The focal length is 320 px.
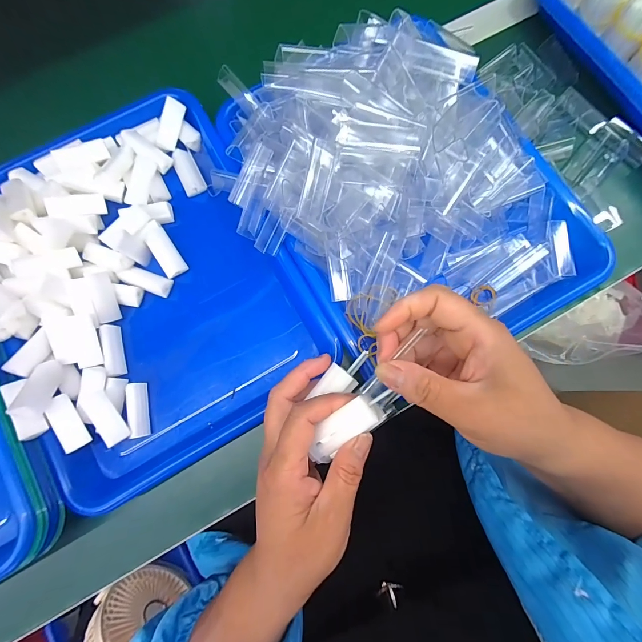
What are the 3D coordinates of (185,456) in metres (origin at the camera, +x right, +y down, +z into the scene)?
(-0.115, 0.115, 0.275)

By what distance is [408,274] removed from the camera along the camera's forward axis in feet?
0.958

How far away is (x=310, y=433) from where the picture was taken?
19.6cm

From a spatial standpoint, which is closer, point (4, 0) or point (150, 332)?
point (150, 332)

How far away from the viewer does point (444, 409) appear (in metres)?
0.174

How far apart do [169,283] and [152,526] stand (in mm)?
396

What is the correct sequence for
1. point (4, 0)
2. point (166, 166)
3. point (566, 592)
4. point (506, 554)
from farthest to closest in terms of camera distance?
point (4, 0)
point (166, 166)
point (506, 554)
point (566, 592)

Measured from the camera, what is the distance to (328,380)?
22.5cm

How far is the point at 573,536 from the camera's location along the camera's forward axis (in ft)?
0.721

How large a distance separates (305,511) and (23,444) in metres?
0.228

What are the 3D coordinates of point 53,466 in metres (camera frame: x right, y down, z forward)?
(-0.210, 0.115, 0.254)

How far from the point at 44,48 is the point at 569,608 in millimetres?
2274

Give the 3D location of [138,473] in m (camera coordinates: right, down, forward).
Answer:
(-0.153, 0.128, 0.271)

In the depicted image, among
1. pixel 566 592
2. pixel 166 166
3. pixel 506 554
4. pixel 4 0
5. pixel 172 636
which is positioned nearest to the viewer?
pixel 566 592

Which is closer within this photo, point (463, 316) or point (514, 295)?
point (463, 316)

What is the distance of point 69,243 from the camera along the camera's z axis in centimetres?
29.1

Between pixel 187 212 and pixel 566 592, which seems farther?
pixel 187 212

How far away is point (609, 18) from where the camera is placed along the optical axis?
1.034 ft

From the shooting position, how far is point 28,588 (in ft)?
1.108

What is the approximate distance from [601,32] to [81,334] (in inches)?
22.70

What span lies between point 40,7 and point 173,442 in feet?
6.030

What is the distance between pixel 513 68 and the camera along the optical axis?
35.8 centimetres

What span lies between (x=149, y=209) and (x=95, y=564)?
17.32 inches
